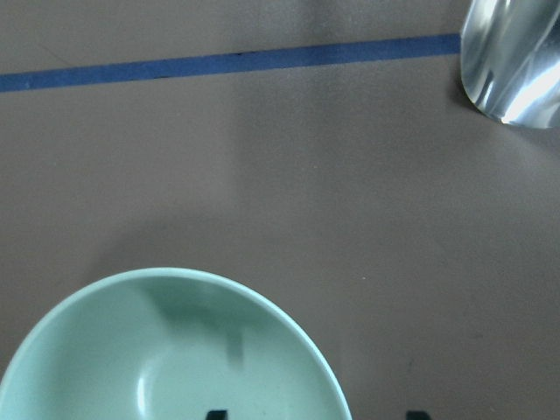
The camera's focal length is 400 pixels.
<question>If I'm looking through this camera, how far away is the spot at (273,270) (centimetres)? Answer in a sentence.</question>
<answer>It's 20.0 centimeters away.</answer>
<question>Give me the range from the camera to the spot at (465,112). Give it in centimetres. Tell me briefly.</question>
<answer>19.4 centimeters, roughly.</answer>
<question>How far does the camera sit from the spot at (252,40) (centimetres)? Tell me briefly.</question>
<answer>About 20.9 centimeters.</answer>
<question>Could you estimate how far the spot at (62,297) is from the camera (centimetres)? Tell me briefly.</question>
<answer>Maybe 21.2 centimeters.</answer>
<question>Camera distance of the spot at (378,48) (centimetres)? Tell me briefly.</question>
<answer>20.1 centimeters.</answer>
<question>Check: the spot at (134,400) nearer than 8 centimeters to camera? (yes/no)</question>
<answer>no</answer>
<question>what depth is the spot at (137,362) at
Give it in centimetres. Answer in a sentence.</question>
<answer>That's 19.1 centimeters.</answer>
